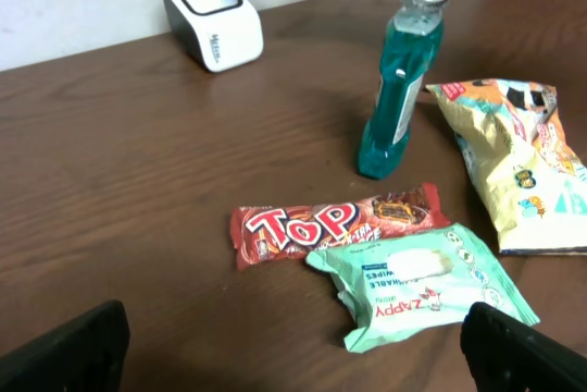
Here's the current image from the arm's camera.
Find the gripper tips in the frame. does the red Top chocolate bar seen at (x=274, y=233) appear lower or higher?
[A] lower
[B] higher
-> B
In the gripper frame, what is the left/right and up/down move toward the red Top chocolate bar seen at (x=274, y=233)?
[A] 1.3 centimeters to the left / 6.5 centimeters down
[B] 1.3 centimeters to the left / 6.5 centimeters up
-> A
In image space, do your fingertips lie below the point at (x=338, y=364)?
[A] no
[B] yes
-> A
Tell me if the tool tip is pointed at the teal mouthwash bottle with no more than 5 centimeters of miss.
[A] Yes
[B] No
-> B
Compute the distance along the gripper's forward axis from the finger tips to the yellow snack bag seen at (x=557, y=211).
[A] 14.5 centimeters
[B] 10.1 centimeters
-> A
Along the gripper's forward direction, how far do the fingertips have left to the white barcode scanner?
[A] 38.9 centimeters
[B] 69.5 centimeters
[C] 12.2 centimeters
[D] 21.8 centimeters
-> A
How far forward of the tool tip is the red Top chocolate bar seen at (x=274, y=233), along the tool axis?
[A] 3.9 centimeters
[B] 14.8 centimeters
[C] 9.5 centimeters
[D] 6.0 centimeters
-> B
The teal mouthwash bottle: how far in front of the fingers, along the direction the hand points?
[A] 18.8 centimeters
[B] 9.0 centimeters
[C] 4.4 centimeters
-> A
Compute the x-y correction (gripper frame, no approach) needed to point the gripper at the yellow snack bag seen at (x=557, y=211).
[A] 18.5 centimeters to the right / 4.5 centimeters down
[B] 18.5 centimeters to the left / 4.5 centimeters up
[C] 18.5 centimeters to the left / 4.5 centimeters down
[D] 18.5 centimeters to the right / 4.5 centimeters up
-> A
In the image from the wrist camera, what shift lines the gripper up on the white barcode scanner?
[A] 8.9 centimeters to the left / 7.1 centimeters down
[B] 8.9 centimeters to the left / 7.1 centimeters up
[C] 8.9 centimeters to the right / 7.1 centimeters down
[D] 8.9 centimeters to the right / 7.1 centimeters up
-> B
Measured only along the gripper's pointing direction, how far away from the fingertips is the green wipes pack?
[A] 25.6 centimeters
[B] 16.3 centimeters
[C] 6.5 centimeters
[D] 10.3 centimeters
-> D
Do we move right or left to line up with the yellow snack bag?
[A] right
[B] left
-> A
